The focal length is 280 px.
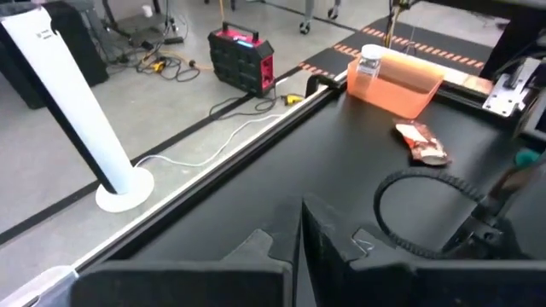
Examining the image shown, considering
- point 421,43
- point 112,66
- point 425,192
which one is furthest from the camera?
point 421,43

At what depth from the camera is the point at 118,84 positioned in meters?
2.35

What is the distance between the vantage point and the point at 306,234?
0.09m

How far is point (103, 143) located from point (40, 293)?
1121 millimetres

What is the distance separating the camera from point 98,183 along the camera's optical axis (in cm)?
158.5

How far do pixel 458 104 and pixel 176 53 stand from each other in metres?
2.71

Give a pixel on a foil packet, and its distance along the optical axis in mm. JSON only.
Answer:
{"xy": [421, 142], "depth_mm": 518}

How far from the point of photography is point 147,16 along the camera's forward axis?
311.1cm

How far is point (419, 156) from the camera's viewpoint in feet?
1.62

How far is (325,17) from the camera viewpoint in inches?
134.33

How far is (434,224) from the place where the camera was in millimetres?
419

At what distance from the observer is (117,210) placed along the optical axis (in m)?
1.44

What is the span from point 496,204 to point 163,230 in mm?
406

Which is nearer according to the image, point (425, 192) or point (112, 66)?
point (425, 192)

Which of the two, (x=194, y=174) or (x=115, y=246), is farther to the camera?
(x=194, y=174)

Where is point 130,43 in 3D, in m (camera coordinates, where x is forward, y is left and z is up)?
(2.814, 1.493, 1.153)

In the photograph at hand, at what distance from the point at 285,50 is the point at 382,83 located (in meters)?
2.39

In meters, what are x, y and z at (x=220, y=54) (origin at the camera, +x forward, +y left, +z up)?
(2.149, 0.428, 0.795)
